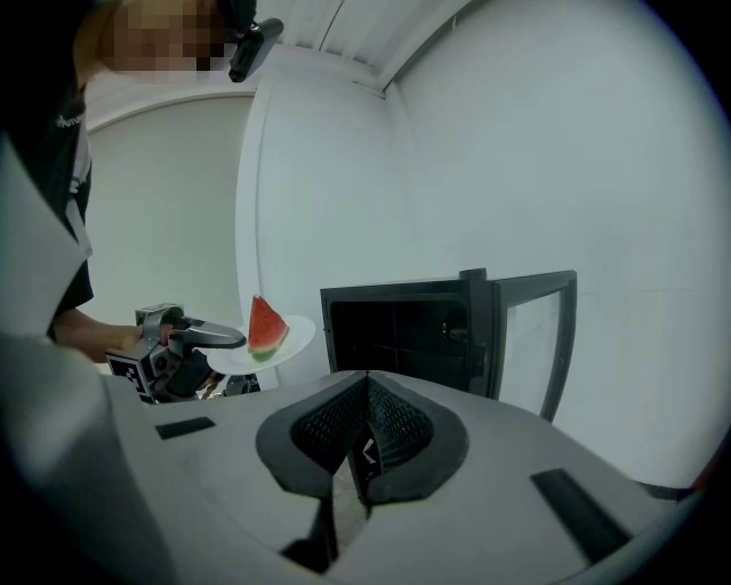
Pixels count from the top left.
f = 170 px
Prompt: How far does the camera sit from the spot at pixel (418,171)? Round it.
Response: Depth: 100 cm.

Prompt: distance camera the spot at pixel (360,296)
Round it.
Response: Maybe 39 cm.

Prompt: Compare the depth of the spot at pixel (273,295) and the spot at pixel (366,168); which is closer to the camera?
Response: Pretty sure it's the spot at pixel (273,295).

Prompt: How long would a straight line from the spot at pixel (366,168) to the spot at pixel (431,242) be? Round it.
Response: About 64 cm, straight-line.

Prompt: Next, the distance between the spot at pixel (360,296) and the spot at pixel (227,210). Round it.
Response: About 95 cm, straight-line.

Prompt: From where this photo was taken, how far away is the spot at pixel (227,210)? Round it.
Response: About 75 cm from the camera.

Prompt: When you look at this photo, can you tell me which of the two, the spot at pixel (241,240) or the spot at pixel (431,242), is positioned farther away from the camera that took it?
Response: My answer is the spot at pixel (431,242).

